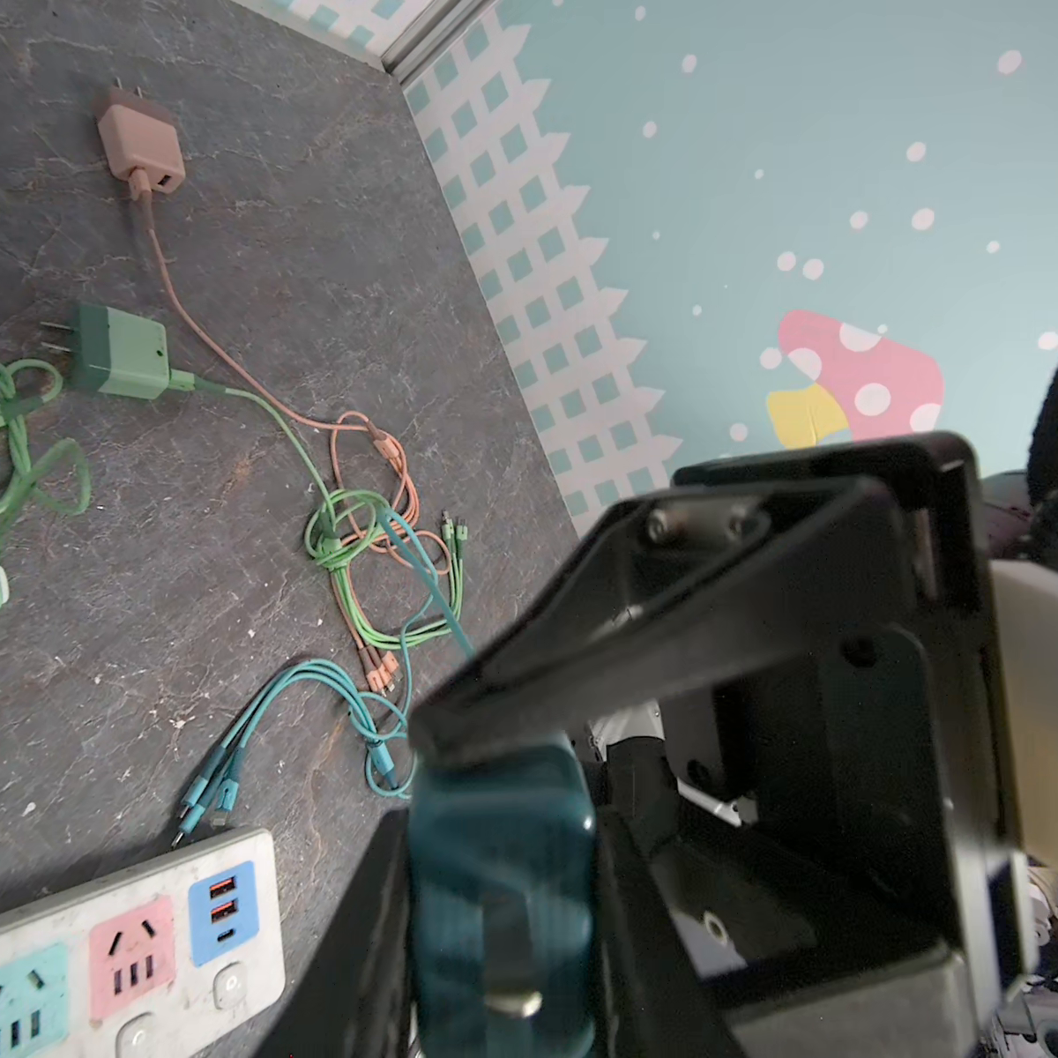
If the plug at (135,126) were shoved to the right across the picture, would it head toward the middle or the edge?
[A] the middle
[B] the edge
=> A
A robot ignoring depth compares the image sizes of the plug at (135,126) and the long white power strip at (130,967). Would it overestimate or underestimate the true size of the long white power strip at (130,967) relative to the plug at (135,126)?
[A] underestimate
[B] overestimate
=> B
